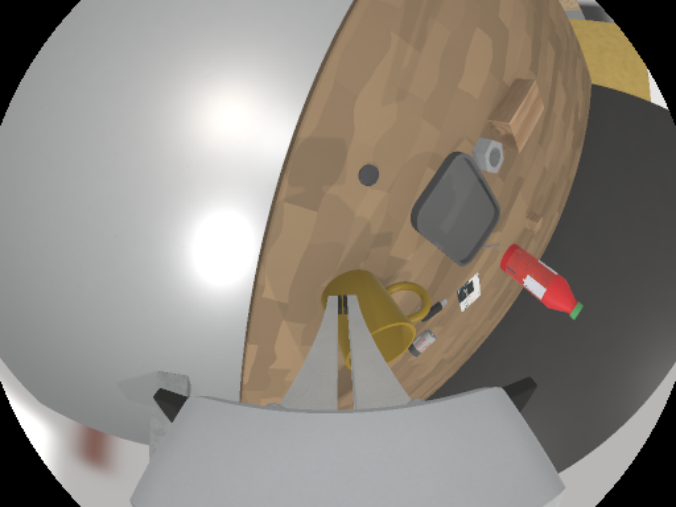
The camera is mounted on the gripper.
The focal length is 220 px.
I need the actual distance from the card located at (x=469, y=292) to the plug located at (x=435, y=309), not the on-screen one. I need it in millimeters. 96 mm
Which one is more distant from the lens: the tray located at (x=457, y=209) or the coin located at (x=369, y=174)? The tray is the more distant one.
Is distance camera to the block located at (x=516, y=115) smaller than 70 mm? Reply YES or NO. NO
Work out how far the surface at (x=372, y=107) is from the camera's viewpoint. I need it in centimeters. The camera is 15.9 cm from the surface at (x=372, y=107).
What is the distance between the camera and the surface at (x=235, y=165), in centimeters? The camera is 70.4 cm from the surface at (x=235, y=165).
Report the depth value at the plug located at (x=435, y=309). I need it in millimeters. 328 mm, roughly.
